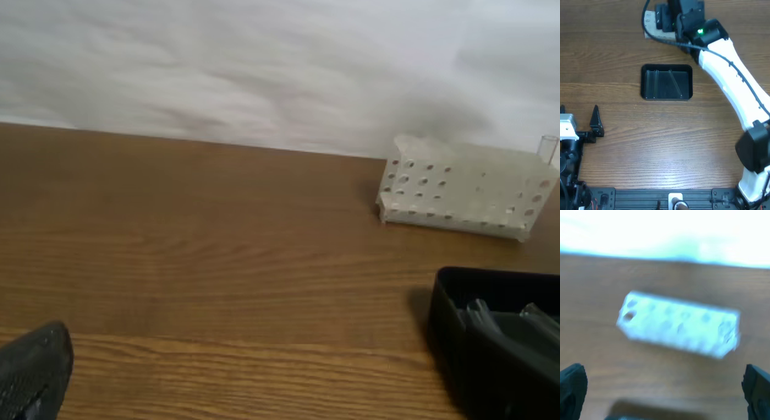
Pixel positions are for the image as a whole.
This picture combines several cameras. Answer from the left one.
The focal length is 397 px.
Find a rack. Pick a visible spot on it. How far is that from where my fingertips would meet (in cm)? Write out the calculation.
Where the fingertips would meet: pixel (263, 347), depth ~ 9.7 cm
Rack: pixel (463, 190), depth ~ 46.8 cm
Forward = object depth - fingertip depth = 46.8 - 9.7 = 37.1 cm
Right of the fingertips ~ 23.9 cm
Down from the fingertips ~ -4.8 cm
Straight-line distance = sqrt(forward**2 + right**2 + down**2) = sqrt(37.1**2 + 23.9**2 + (-4.8)**2) = 44.4 cm
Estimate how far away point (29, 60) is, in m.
0.57
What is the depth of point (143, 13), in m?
0.54
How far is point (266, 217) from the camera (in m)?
0.46
